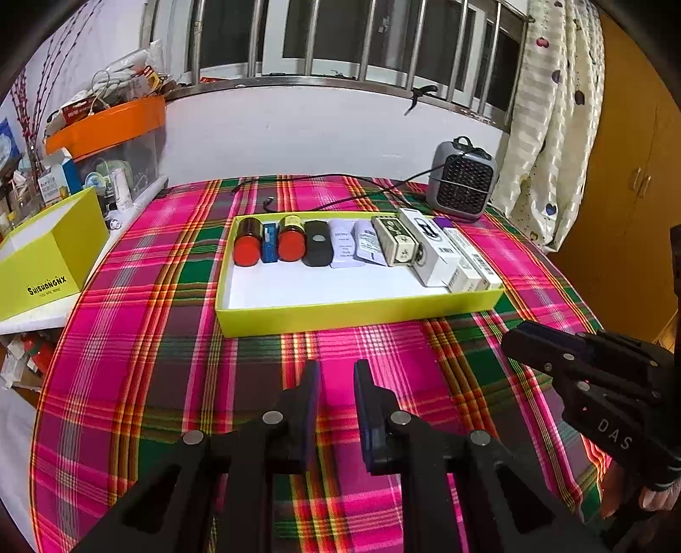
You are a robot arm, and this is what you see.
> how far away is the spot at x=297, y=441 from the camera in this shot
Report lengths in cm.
7.0 centimetres.
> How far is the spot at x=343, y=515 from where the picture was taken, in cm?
12.0 centimetres.
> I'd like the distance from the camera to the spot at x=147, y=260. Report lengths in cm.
26.6 centimetres.
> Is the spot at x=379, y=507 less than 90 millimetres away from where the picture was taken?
No.
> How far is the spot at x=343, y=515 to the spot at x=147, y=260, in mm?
340 millimetres.
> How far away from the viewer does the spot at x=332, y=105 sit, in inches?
20.9 inches.
